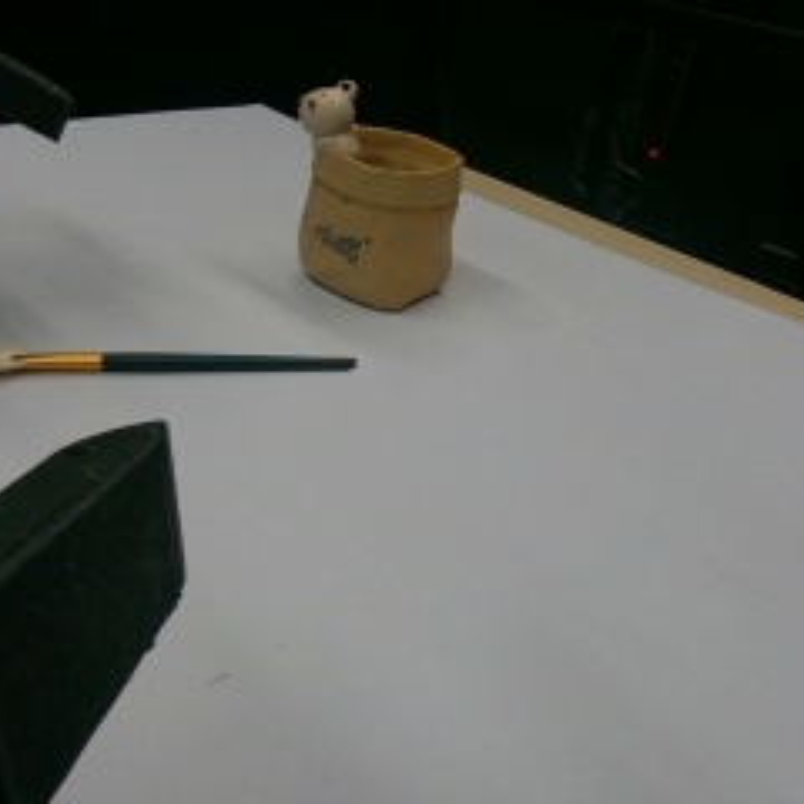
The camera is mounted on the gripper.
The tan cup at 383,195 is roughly 7.8 centimetres across.
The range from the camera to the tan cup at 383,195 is 35.4 centimetres.
